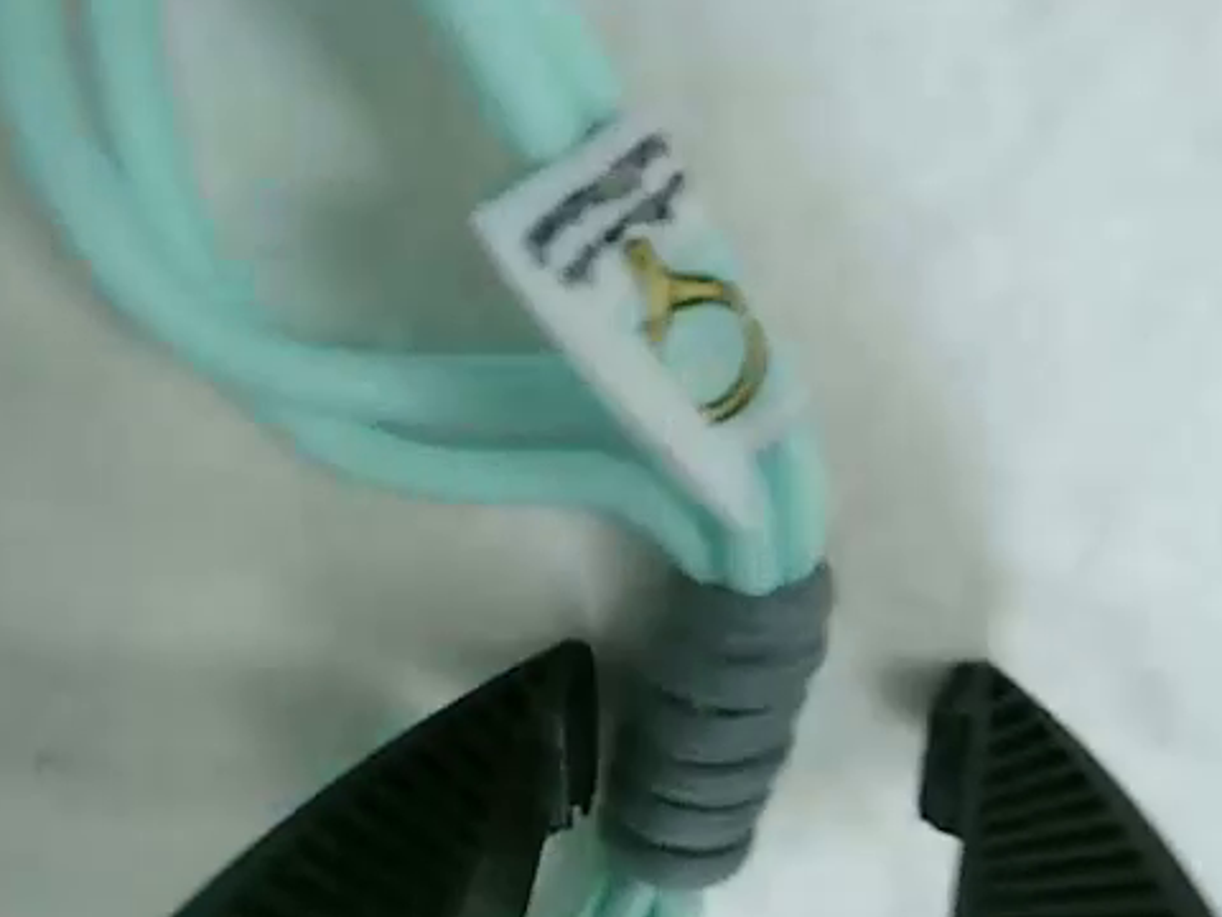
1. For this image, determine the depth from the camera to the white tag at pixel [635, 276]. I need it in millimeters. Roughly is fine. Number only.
100
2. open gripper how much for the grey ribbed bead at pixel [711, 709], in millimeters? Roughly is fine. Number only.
20
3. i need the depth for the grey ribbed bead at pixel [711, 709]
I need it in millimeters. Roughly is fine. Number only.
126
